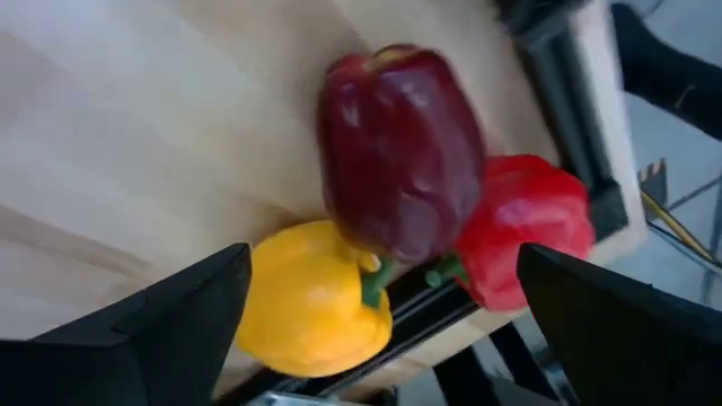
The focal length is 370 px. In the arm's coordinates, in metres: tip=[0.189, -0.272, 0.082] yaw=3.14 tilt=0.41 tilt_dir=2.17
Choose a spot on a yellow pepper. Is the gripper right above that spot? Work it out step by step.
Yellow pepper: pixel (316, 299)
Going straight down, the gripper lands at: (360, 179)
Offset right in the image ≈ -0.023 m
Offset up in the image ≈ -0.065 m
Image right, in the arm's axes = (cos(yaw), sin(yaw)) = (cos(3.14), sin(3.14)) = (-1.000, 0.002)
Image up, in the arm's axes = (-sin(yaw), cos(yaw)) = (-0.002, -1.000)
Move = offset right × image right + offset up × image up = -0.023 × (-1.000, 0.002) + (-0.065) × (-0.002, -1.000) = (0.023, 0.065) m
New position = tip + move = (0.189, -0.272) + (0.023, 0.065) = (0.212, -0.207) m
Length of the move = √(0.023² + 0.065²) = 0.069 m
Lined up (within 0.02 m)? 0.069 ≥ 0.02, so no
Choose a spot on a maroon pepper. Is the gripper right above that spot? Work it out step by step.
Maroon pepper: pixel (402, 152)
Going straight down, the gripper lands at: (360, 179)
Offset right in the image ≈ 0.016 m
Offset up in the image ≈ 0.011 m
Image right, in the arm's axes = (cos(yaw), sin(yaw)) = (cos(3.14), sin(3.14)) = (-1.000, 0.002)
Image up, in the arm's axes = (-sin(yaw), cos(yaw)) = (-0.002, -1.000)
Move = offset right × image right + offset up × image up = 0.016 × (-1.000, 0.002) + 0.011 × (-0.002, -1.000) = (-0.016, -0.011) m
New position = tip + move = (0.189, -0.272) + (-0.016, -0.011) = (0.173, -0.283) m
Length of the move = √((-0.016)² + (-0.011)²) = 0.019 m
Lined up (within 0.02 m)? 0.019 < 0.02, so yes
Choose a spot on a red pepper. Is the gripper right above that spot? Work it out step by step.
Red pepper: pixel (525, 230)
Going straight down, the gripper lands at: (360, 179)
Offset right in the image ≈ 0.081 m
Offset up in the image ≈ -0.039 m
Image right, in the arm's axes = (cos(yaw), sin(yaw)) = (cos(3.14), sin(3.14)) = (-1.000, 0.002)
Image up, in the arm's axes = (-sin(yaw), cos(yaw)) = (-0.002, -1.000)
Move = offset right × image right + offset up × image up = 0.081 × (-1.000, 0.002) + (-0.039) × (-0.002, -1.000) = (-0.081, 0.039) m
New position = tip + move = (0.189, -0.272) + (-0.081, 0.039) = (0.108, -0.233) m
Length of the move = √((-0.081)² + 0.039²) = 0.090 m
Lined up (within 0.02 m)? 0.090 ≥ 0.02, so no
